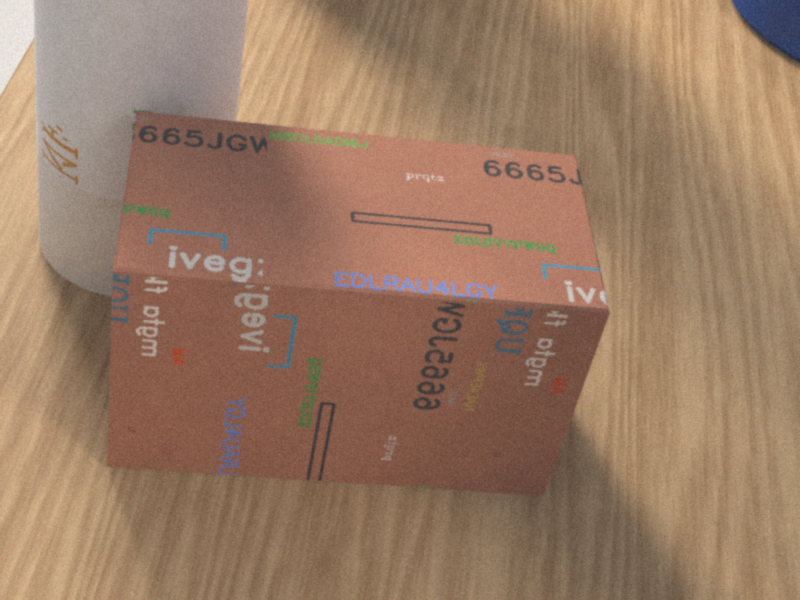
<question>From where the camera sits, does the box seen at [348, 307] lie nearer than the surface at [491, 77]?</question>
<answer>Yes.</answer>
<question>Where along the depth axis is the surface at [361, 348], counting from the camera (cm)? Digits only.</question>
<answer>36.8</answer>
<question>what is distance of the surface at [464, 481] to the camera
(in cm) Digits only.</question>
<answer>40.8</answer>
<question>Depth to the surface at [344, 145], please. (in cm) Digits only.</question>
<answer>39.4</answer>
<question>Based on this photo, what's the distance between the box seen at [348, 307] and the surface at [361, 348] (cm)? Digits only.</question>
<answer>1.5</answer>
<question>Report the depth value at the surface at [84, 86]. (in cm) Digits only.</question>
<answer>39.4</answer>
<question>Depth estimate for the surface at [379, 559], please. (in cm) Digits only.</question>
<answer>39.0</answer>
